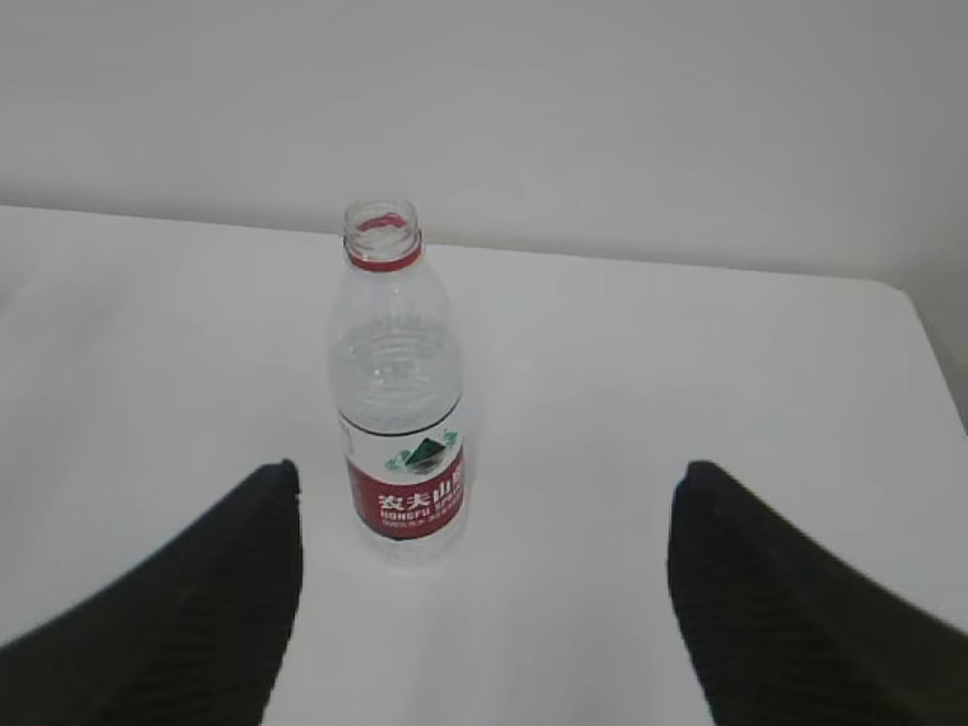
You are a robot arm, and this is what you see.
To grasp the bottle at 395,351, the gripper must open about 5.8 cm.
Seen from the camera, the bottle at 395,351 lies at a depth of 31.9 cm.
